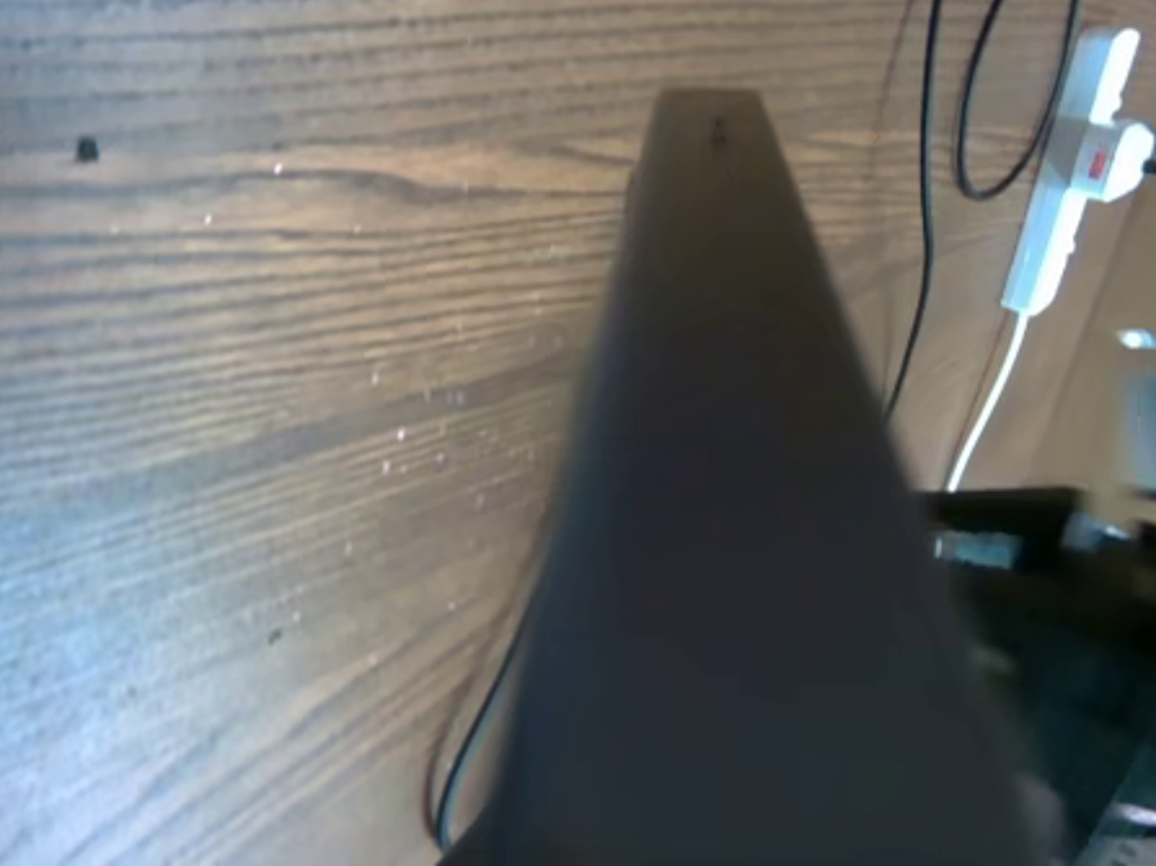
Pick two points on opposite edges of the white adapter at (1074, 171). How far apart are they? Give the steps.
Physical size ≈ 6.1 cm
Opposite edges: (1043, 163), (1130, 188)
Size in the image = √((1130 − 1043)² + (188 − 163)²) = 91 px
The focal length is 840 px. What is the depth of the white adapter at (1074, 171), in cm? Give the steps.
Distance = focal length × physical size / size in the image = 840 × 6.1 / 91 = 56.3 cm
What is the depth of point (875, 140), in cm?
40.2
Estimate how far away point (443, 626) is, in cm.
30.4
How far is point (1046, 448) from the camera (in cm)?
100.7
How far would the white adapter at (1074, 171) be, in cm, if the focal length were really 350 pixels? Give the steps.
Distance = focal length × physical size / size in the image = 350 × 6.1 / 91 = 23.5 cm
